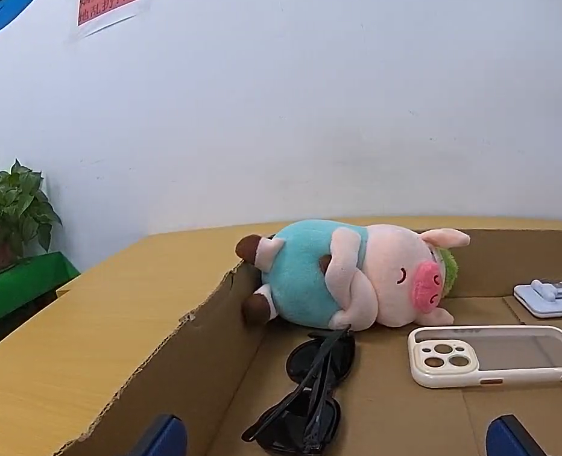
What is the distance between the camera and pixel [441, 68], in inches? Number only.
30.8
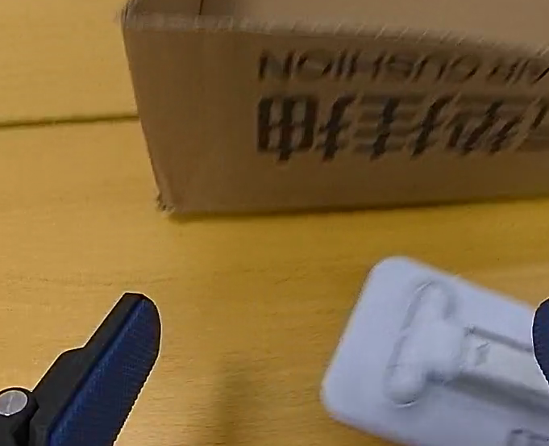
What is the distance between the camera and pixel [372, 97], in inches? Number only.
6.2
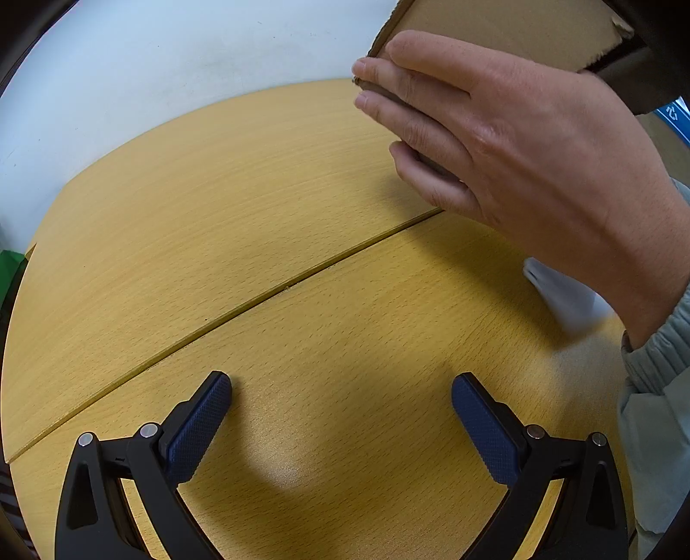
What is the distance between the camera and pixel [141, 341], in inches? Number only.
5.4
